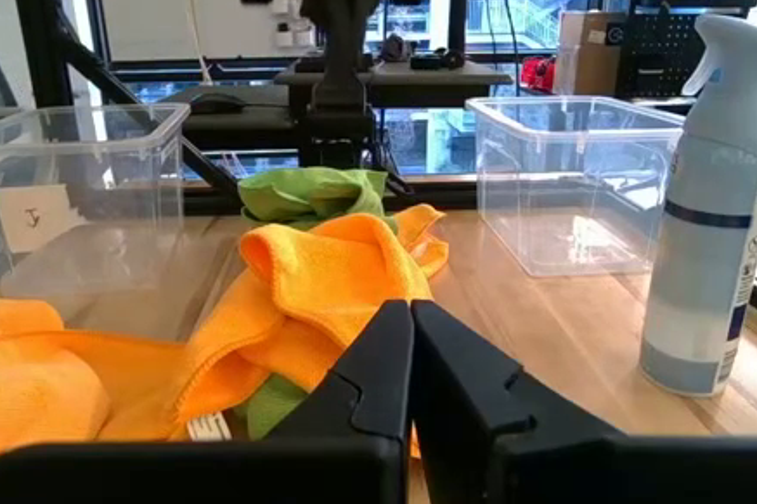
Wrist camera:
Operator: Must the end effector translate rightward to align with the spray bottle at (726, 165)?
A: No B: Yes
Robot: B: Yes
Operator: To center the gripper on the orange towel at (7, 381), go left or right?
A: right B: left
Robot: B: left
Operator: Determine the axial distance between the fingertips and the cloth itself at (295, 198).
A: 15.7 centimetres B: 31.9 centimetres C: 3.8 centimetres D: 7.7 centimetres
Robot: B: 31.9 centimetres
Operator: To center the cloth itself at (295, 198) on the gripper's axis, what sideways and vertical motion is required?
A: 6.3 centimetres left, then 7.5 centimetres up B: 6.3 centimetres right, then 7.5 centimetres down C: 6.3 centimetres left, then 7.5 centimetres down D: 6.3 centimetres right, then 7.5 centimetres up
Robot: C: 6.3 centimetres left, then 7.5 centimetres down
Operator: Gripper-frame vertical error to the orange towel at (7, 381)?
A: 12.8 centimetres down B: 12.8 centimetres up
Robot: A: 12.8 centimetres down
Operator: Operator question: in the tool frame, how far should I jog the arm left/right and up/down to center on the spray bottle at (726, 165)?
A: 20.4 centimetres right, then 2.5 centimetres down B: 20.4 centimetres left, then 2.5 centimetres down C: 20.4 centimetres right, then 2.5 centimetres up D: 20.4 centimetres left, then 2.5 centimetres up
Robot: A: 20.4 centimetres right, then 2.5 centimetres down
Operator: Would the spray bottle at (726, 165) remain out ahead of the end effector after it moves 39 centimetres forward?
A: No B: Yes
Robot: A: No
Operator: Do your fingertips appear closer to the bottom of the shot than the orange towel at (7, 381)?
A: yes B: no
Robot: B: no
